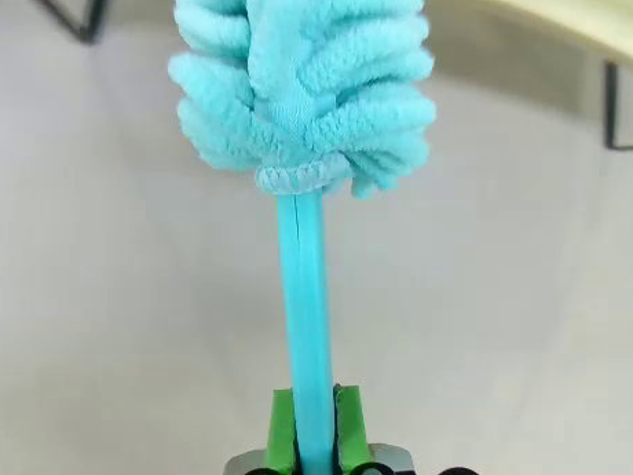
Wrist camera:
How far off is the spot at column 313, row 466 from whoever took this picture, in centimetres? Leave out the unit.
11.7
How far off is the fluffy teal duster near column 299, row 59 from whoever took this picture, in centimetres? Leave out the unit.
10.5
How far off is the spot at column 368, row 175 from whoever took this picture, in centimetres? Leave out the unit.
12.9
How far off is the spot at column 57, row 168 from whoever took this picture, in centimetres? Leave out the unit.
29.6
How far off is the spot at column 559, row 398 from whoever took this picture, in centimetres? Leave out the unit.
37.9
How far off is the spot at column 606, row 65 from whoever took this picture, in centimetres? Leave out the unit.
36.3
